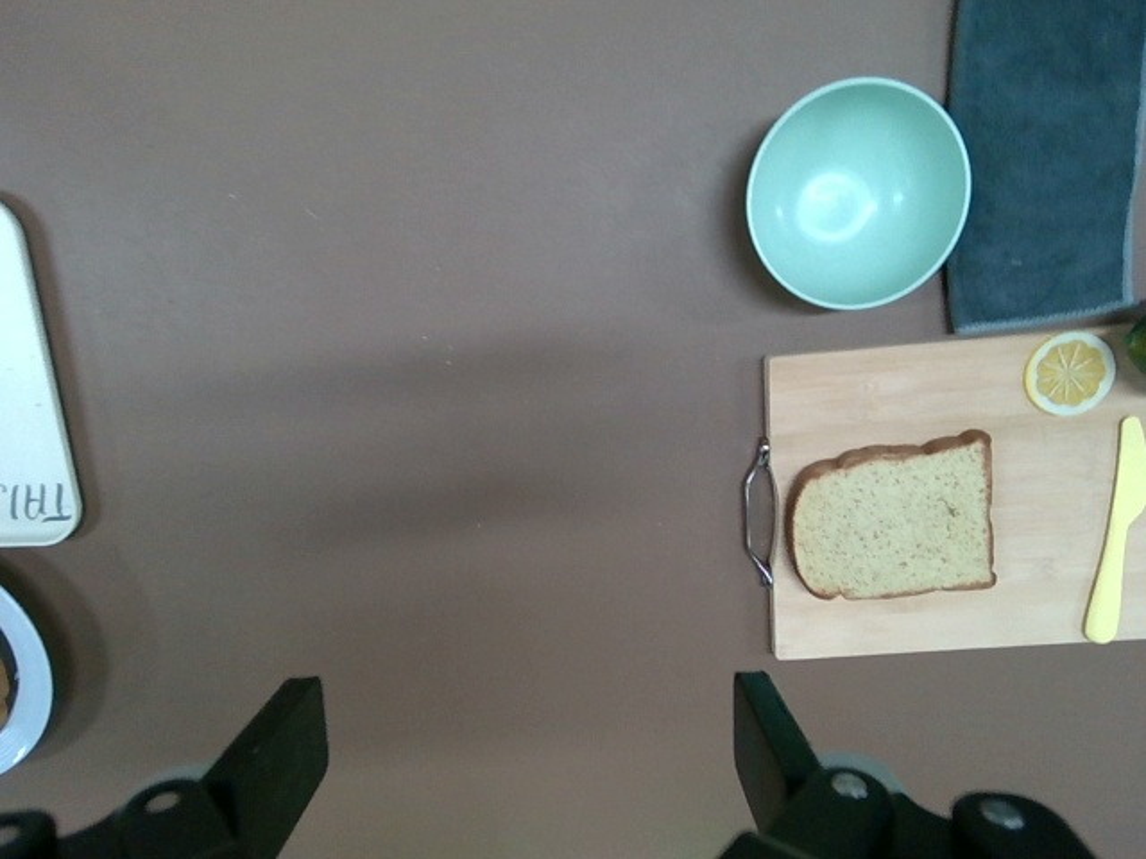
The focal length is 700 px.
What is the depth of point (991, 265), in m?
0.47
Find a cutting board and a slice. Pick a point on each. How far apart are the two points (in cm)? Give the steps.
Cutting board: at (833, 403), depth ≈ 48.7 cm
Slice: at (885, 519), depth ≈ 48.9 cm
Difference in the image plane ≈ 9.1 cm
Depth difference = 48.9 - 48.7 = 0.2 cm
Straight-line distance = √(difference in the image plane² + depth difference²) = √(9.1² + 0.2²) = 9.1 cm
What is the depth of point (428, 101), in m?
0.46
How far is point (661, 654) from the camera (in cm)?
54.8
